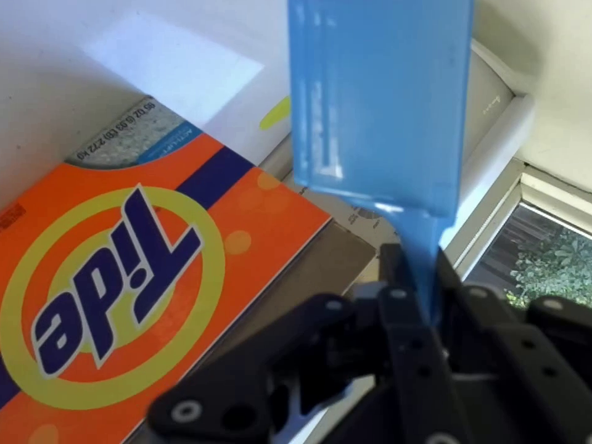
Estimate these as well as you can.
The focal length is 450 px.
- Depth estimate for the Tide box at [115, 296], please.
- 263 millimetres
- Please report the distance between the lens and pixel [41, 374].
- 248 millimetres
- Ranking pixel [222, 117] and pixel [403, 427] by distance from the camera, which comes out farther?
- pixel [222, 117]
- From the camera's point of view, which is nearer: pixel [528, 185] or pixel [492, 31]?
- pixel [492, 31]
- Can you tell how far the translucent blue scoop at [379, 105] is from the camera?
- 142 millimetres
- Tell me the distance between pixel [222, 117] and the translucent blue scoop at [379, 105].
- 296 millimetres
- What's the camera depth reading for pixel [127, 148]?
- 318 millimetres
